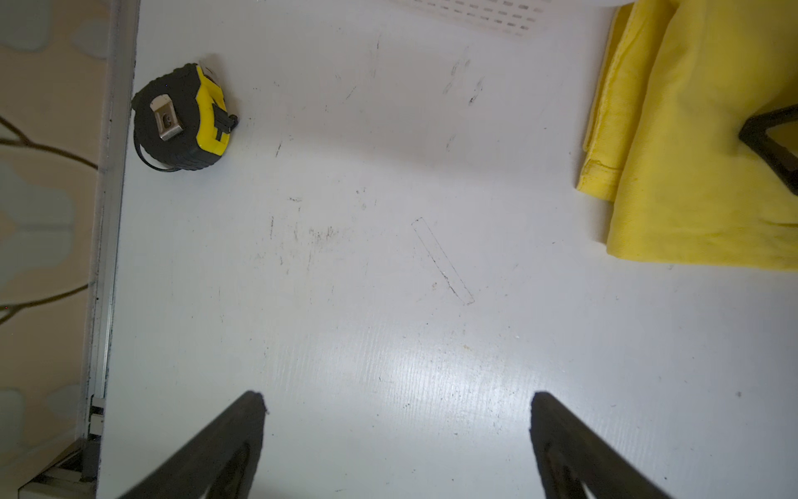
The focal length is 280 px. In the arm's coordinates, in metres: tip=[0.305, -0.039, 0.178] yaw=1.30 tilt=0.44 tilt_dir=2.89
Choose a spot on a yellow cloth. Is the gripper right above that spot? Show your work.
Yellow cloth: pixel (702, 59)
Where the gripper would land: (396, 302)
Offset right in the image: about 0.257 m
Offset up in the image: about 0.194 m
Image right, in the arm's axes = (cos(yaw), sin(yaw)) = (cos(1.30), sin(1.30)) = (0.267, 0.964)
Image up, in the arm's axes = (-sin(yaw), cos(yaw)) = (-0.964, 0.267)
Move = offset right * image right + offset up * image up = 0.257 * (0.267, 0.964) + 0.194 * (-0.964, 0.267) = (-0.118, 0.300) m
Goal = tip + move = (0.305, -0.039) + (-0.118, 0.300) = (0.187, 0.261) m
Distance to move = sqrt((-0.118)^2 + 0.300^2) = 0.322 m
Lined up (within 0.02 m)? 0.322 >= 0.02, so no
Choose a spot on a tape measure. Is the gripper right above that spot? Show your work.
Tape measure: pixel (184, 125)
Where the gripper would land: (396, 302)
Offset right in the image: about -0.173 m
Offset up in the image: about 0.143 m
Image right, in the arm's axes = (cos(yaw), sin(yaw)) = (cos(1.30), sin(1.30)) = (0.267, 0.964)
Image up, in the arm's axes = (-sin(yaw), cos(yaw)) = (-0.964, 0.267)
Move = offset right * image right + offset up * image up = -0.173 * (0.267, 0.964) + 0.143 * (-0.964, 0.267) = (-0.184, -0.129) m
Goal = tip + move = (0.305, -0.039) + (-0.184, -0.129) = (0.121, -0.168) m
Distance to move = sqrt((-0.184)^2 + (-0.129)^2) = 0.225 m
Lined up (within 0.02 m)? 0.225 >= 0.02, so no
